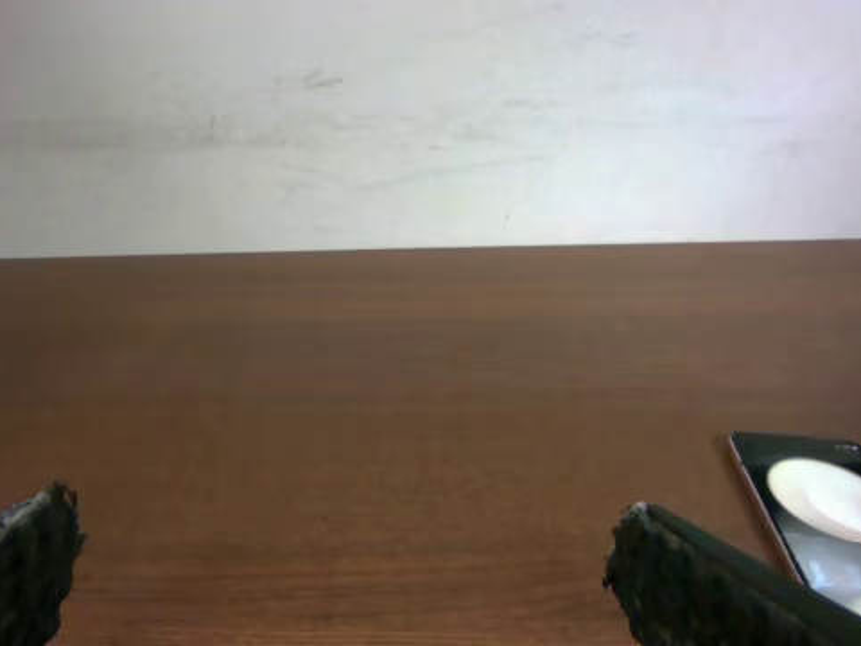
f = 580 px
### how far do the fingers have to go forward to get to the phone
146 millimetres.

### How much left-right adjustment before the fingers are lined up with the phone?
Right 245 millimetres.

